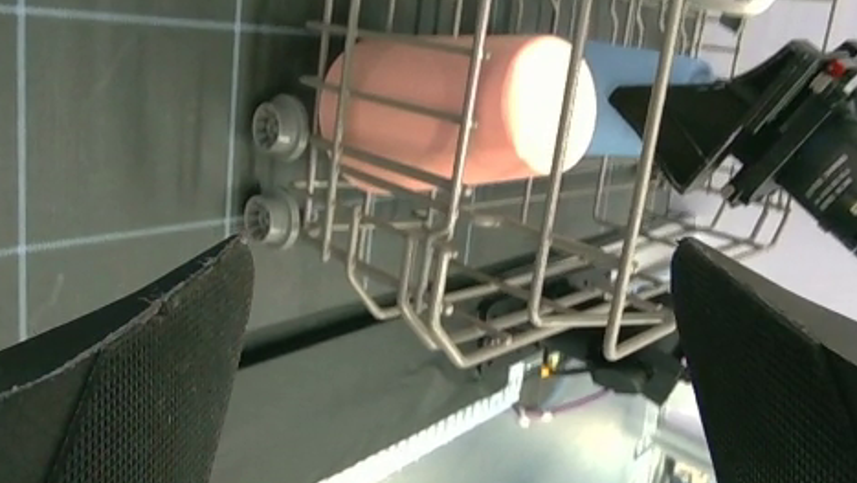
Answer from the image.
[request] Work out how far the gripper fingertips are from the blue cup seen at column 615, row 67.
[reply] 322 millimeters
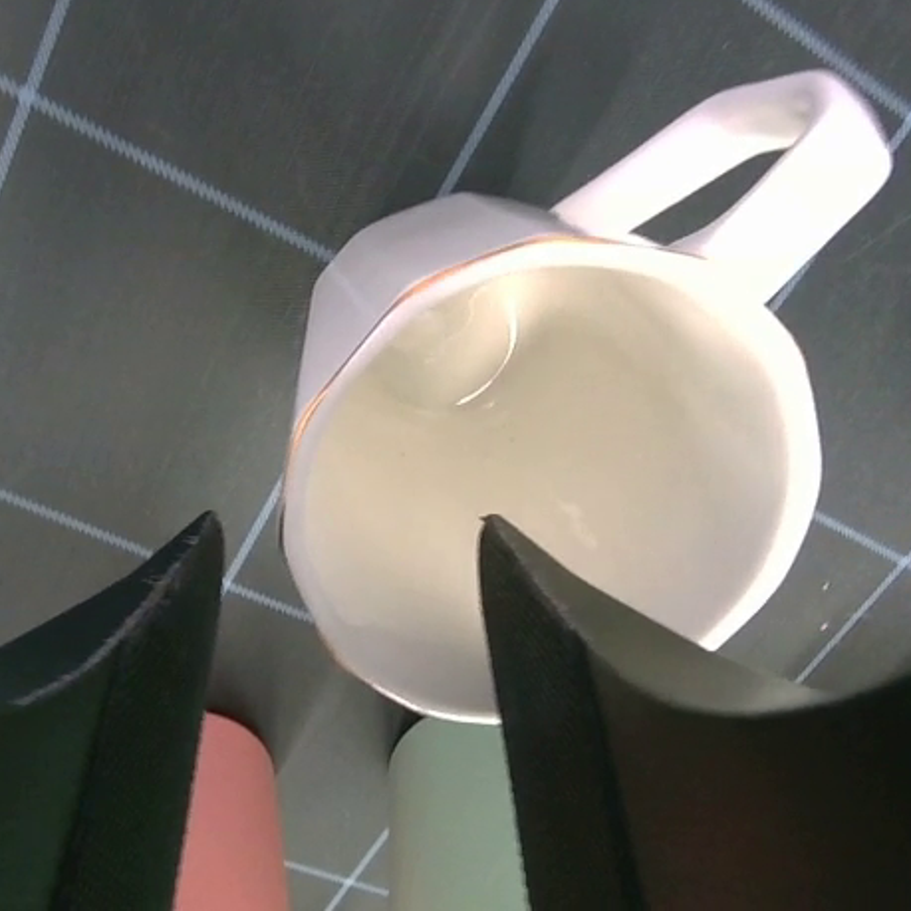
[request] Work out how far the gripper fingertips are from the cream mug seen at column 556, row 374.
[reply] 77 millimeters
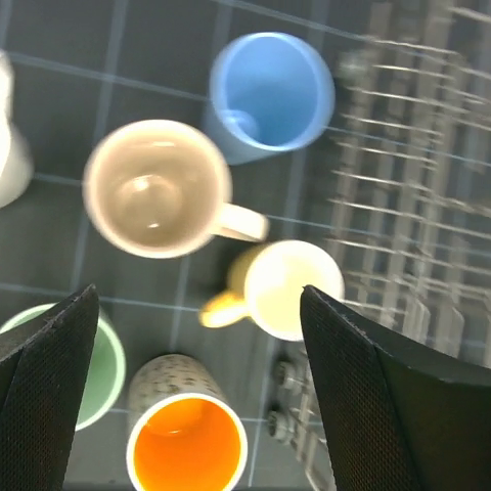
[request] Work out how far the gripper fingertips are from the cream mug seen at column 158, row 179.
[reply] 265 millimeters
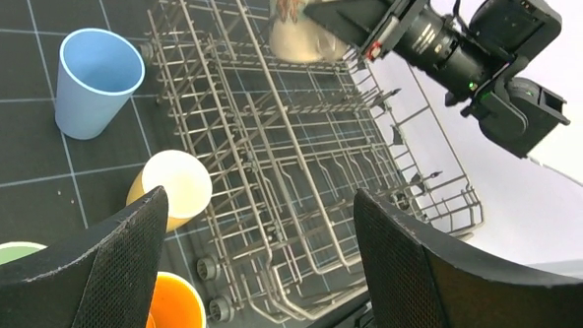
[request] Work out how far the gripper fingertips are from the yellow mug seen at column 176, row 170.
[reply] 300 millimeters
